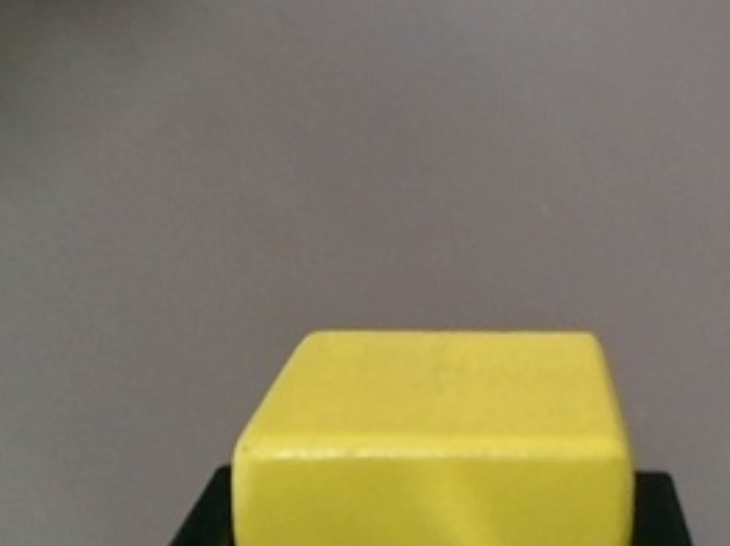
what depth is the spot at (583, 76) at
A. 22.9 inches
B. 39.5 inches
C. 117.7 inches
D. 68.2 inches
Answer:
A. 22.9 inches
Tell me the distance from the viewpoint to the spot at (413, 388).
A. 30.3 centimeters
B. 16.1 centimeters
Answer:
B. 16.1 centimeters
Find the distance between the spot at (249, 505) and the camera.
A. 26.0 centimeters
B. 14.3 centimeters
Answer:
B. 14.3 centimeters
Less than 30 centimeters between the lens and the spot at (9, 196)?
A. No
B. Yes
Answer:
A. No
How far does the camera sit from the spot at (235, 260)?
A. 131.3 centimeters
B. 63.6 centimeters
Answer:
B. 63.6 centimeters
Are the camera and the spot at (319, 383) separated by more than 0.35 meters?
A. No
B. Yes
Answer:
A. No
